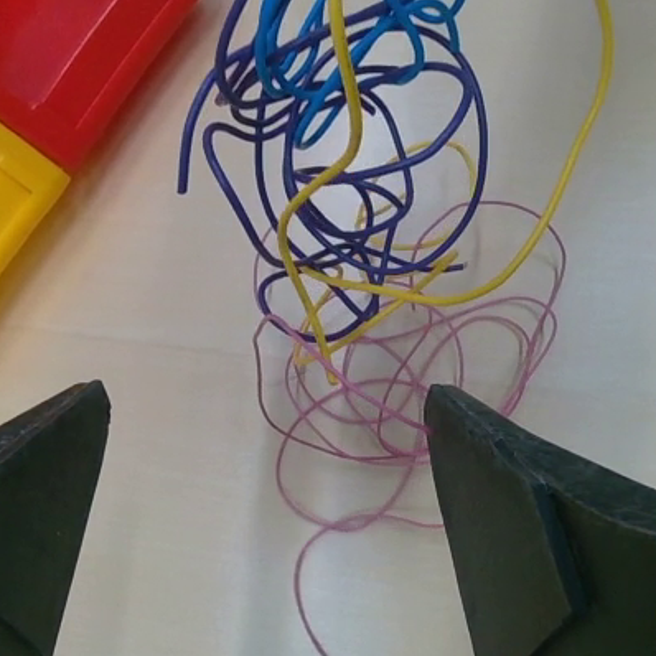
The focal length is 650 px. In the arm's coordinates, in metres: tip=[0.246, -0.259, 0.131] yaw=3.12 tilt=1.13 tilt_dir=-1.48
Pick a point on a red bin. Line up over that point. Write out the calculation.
Red bin: at (42, 18)
Where the gripper would land: (344, 430)
Error right in the picture: about -0.148 m
Error up in the picture: about 0.210 m
Picture right, in the arm's axes = (cos(yaw), sin(yaw)) = (cos(3.12), sin(3.12)) = (-1.000, 0.022)
Picture up, in the arm's axes = (-sin(yaw), cos(yaw)) = (-0.022, -1.000)
Move = error right * picture right + error up * picture up = -0.148 * (-1.000, 0.022) + 0.210 * (-0.022, -1.000) = (0.143, -0.213) m
New position = tip + move = (0.246, -0.259) + (0.143, -0.213) = (0.389, -0.472) m
Length of the move = sqrt(0.143^2 + (-0.213)^2) = 0.257 m
Lined up before moving (within 0.02 m)? 0.257 >= 0.02, so no
